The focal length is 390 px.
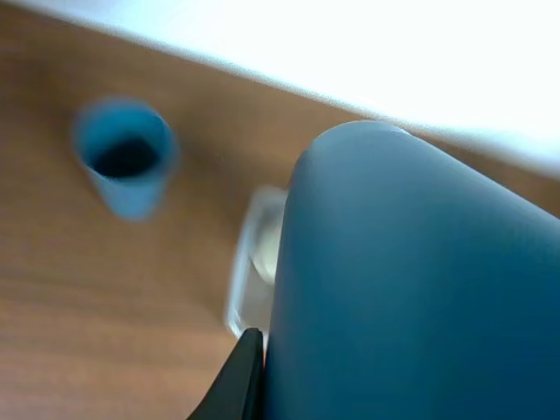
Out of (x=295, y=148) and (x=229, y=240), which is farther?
(x=295, y=148)

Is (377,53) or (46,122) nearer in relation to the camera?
(46,122)

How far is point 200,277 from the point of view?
1.742 feet

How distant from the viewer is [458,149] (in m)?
0.769

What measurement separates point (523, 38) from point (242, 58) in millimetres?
421

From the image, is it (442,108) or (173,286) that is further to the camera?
(442,108)

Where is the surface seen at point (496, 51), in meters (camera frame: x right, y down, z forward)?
(0.324, -0.237, 0.574)

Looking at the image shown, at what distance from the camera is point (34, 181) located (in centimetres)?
49.4

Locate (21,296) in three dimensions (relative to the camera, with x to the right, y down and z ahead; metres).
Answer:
(-0.311, 0.104, 0.454)

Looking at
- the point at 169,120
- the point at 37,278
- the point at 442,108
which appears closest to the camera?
the point at 37,278

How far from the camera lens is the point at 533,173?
82.4 cm

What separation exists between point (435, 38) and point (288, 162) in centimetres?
28.3

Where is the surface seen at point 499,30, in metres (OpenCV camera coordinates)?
(0.306, -0.252, 0.537)

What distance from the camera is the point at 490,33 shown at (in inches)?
21.46

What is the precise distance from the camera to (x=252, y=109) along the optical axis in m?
0.636

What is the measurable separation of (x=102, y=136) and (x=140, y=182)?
0.082 m

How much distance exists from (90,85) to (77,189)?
16.2 cm

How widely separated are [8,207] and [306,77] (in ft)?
1.608

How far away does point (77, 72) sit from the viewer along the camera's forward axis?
21.81 inches

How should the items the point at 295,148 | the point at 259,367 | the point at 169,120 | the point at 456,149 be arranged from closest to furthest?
1. the point at 259,367
2. the point at 169,120
3. the point at 295,148
4. the point at 456,149

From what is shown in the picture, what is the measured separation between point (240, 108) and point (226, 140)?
0.065 meters

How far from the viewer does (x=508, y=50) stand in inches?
22.43

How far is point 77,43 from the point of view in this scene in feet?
1.860
